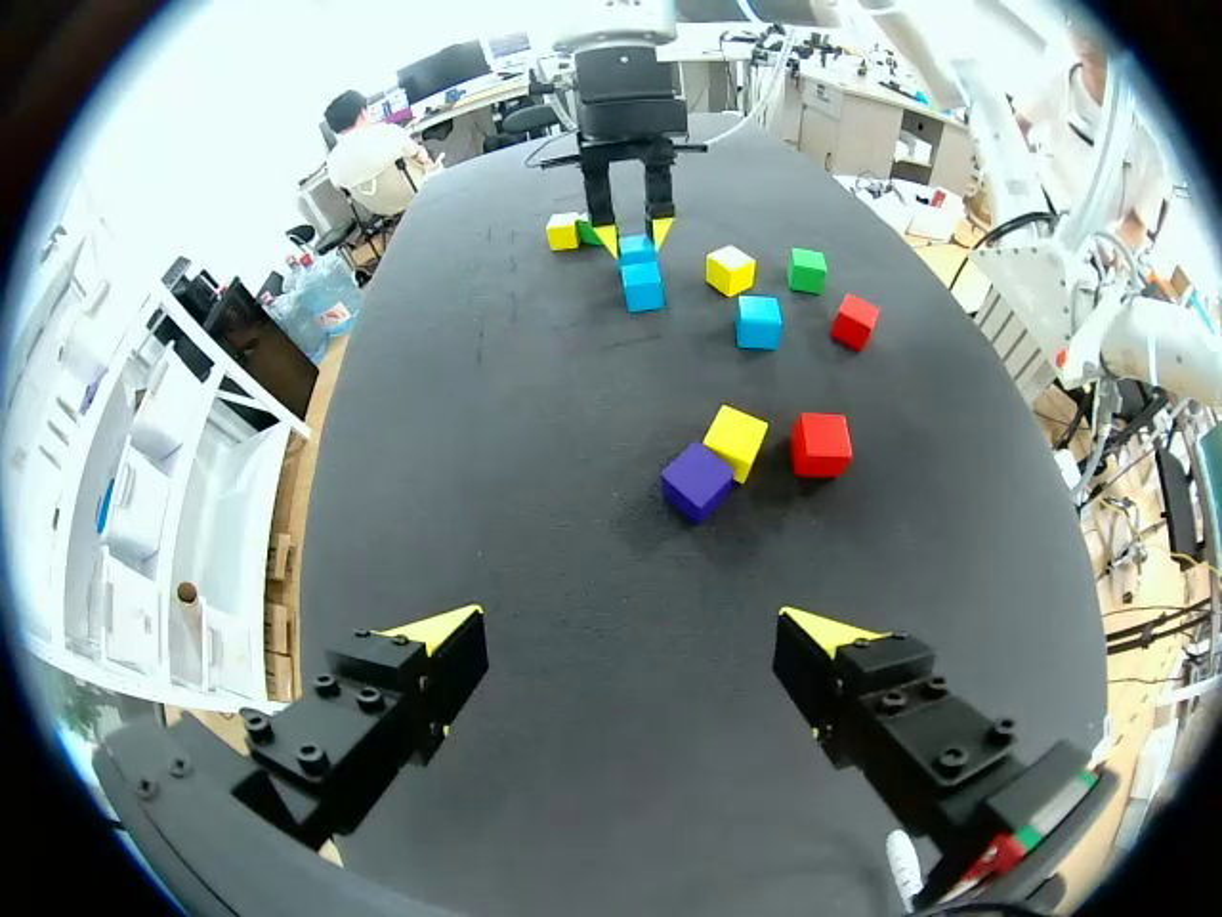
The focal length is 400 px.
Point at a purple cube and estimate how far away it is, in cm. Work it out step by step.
Pixel: (697, 478)
Opposite edges: (674, 459), (719, 504)
Apparent size = sqrt((719 - 674)^2 + (504 - 459)^2) = 64 px
Real size ≈ 3.5 cm
Depth = focal length * real size / apparent size = 400 * 3.5 / 64 = 21.9 cm
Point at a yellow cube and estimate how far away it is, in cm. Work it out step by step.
Pixel: (736, 434)
Opposite edges: (707, 432), (757, 454)
Apparent size = sqrt((757 - 707)^2 + (454 - 432)^2) = 55 px
Real size ≈ 3.2 cm
Depth = focal length * real size / apparent size = 400 * 3.2 / 55 = 23.3 cm
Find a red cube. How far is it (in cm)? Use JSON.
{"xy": [821, 444], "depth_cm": 21.8}
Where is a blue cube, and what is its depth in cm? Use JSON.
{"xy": [760, 323], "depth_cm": 26.7}
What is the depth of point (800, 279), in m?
0.305
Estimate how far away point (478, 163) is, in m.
0.587
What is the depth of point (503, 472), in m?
0.267
